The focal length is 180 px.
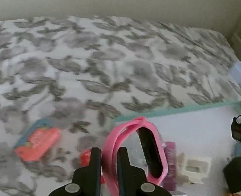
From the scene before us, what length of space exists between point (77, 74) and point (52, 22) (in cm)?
19.3

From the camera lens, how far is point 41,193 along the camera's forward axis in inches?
8.26

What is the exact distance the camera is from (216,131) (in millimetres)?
309

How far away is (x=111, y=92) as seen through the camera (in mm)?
319

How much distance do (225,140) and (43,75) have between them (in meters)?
0.361

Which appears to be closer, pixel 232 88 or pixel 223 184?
pixel 223 184

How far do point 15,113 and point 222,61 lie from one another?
50.4 cm

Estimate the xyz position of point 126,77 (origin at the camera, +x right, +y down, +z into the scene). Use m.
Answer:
(0.010, -0.039, 0.343)

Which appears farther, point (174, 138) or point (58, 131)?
point (174, 138)

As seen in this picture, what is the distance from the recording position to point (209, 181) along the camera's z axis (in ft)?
0.831

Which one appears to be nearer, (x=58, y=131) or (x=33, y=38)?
(x=58, y=131)

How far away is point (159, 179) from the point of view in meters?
0.127

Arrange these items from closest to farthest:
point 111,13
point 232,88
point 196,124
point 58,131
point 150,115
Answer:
1. point 58,131
2. point 150,115
3. point 196,124
4. point 232,88
5. point 111,13

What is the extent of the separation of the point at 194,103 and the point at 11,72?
36.4 centimetres

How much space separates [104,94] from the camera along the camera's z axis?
314mm

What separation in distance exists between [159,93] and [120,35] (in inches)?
6.84

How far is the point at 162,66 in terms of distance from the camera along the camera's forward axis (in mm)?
364

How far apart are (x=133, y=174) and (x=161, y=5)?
509 mm

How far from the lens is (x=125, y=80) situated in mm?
338

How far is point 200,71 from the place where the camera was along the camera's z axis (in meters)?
0.394

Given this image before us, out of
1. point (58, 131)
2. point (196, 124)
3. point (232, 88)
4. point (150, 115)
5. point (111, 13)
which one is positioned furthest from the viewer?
point (111, 13)

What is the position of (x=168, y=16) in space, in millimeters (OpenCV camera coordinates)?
(151, -250, 507)

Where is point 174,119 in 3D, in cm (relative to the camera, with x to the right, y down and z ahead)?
(9.4, 3.5, 30.6)
